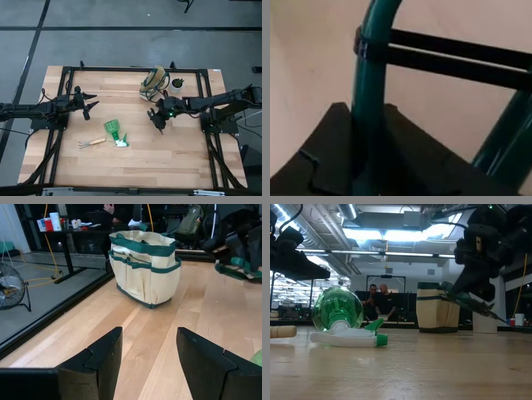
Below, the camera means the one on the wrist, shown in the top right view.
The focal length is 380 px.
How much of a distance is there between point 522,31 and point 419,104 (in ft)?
0.202

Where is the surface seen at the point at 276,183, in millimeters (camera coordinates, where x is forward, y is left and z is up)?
(62, 21, -14)

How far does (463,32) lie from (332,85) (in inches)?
3.18

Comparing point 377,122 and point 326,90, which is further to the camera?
point 326,90

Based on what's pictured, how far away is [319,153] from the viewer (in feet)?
0.242

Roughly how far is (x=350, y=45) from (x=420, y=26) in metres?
0.044

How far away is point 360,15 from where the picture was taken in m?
0.227

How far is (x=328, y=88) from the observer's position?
22.4 centimetres

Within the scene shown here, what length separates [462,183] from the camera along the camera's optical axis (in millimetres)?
68

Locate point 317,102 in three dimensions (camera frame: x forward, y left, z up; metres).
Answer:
(0.225, 0.051, -0.003)

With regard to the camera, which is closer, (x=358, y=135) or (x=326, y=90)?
(x=358, y=135)

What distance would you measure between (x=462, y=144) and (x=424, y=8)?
0.077 m

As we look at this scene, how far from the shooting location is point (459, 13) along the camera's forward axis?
0.206 m

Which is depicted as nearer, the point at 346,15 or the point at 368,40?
the point at 368,40

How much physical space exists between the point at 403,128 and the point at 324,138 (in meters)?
0.020

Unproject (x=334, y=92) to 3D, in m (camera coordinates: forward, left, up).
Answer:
(0.222, 0.041, 0.003)

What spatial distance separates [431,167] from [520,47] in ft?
0.444

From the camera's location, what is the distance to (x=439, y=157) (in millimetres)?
77

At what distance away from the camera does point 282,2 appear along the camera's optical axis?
25.2 cm

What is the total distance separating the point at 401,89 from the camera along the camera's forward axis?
208mm

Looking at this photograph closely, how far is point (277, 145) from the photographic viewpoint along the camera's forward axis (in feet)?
0.751
